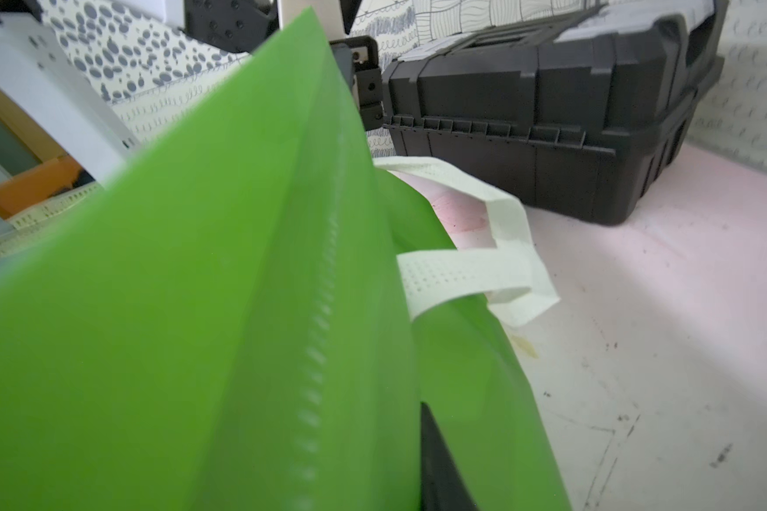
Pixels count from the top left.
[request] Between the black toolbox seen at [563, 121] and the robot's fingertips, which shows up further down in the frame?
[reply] the robot's fingertips
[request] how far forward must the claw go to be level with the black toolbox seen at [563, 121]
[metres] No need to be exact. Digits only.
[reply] 0.27
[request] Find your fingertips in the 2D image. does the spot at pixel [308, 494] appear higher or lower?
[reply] lower
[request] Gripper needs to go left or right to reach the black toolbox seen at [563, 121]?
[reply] right
